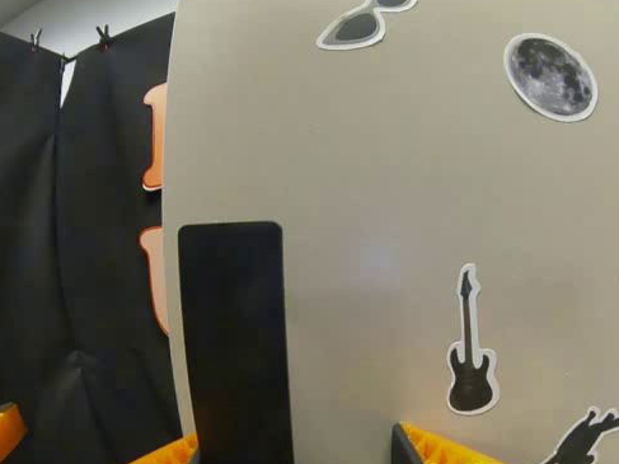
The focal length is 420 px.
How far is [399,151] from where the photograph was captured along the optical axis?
13.3 cm

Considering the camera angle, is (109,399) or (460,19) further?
(109,399)

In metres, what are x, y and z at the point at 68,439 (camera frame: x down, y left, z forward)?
(0.542, 0.562, 0.717)

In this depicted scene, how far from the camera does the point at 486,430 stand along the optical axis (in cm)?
12.2

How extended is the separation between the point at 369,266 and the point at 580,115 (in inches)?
4.02

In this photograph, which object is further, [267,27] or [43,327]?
[43,327]

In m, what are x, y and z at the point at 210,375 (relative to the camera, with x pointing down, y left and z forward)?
(0.052, 0.031, 0.120)

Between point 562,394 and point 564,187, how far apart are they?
0.084 m

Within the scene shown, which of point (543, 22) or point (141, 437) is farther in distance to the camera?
point (141, 437)

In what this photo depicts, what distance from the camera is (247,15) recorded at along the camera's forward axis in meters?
0.147

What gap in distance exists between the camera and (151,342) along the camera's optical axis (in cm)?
72.8

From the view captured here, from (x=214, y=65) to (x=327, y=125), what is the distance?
55 mm

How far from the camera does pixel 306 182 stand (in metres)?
0.138

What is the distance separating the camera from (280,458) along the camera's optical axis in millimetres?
117

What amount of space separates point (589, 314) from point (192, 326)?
136 mm

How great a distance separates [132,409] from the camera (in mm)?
718

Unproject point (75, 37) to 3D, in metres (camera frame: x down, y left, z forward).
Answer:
(-0.936, 0.969, 1.330)

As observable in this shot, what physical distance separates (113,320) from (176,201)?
72.7 centimetres

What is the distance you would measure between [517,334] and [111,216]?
0.806 m

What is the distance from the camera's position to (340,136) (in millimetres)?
137

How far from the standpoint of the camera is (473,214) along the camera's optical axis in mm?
128
